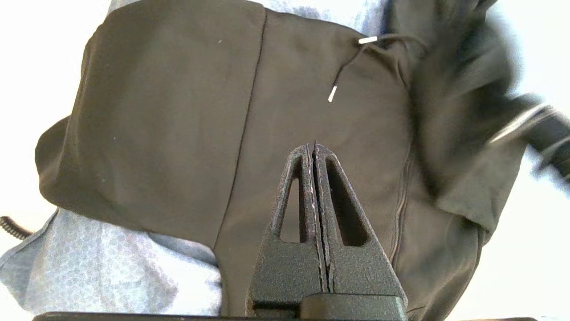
In this picture, how far from the camera is the spot at pixel (x=550, y=271)? No need to be exact. approx. 737 millimetres
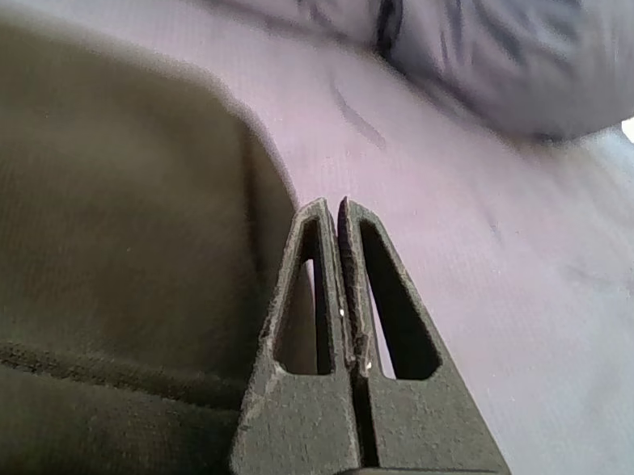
In this picture, how far from the camera is the spot at pixel (x=462, y=54)? No need to be exact. approx. 596 millimetres
